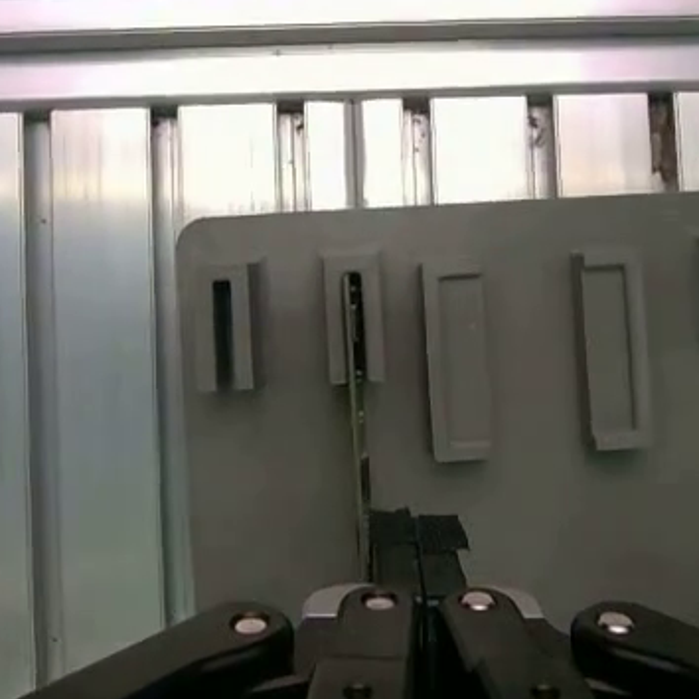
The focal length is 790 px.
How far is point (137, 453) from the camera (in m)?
0.240
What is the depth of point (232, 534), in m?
0.234
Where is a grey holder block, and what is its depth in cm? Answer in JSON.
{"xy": [611, 338], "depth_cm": 23.1}
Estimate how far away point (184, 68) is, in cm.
24.8
